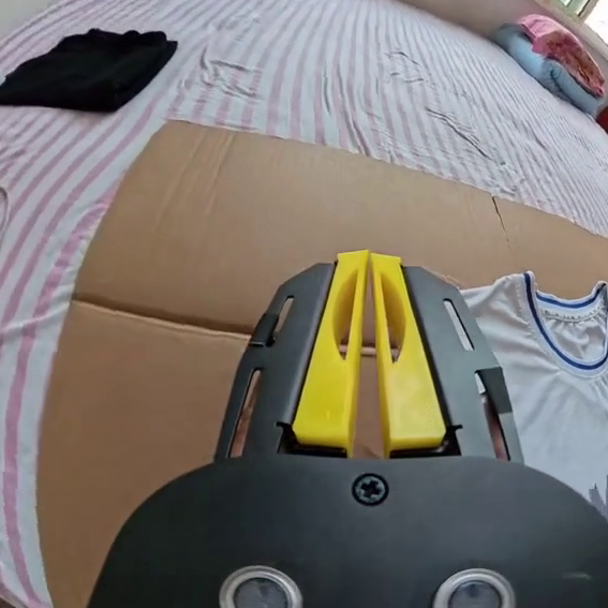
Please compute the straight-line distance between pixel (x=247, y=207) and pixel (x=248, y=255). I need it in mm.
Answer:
Looks like 69mm.
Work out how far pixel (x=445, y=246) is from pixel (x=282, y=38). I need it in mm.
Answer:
739mm or so.
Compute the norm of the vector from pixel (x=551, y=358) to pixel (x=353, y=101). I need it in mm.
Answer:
approx 630mm
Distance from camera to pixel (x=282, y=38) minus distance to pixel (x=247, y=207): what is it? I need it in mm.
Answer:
Pixel (x=282, y=38) sits 263mm further back.
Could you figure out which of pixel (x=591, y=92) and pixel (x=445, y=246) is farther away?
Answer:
Pixel (x=591, y=92) sits farther back.
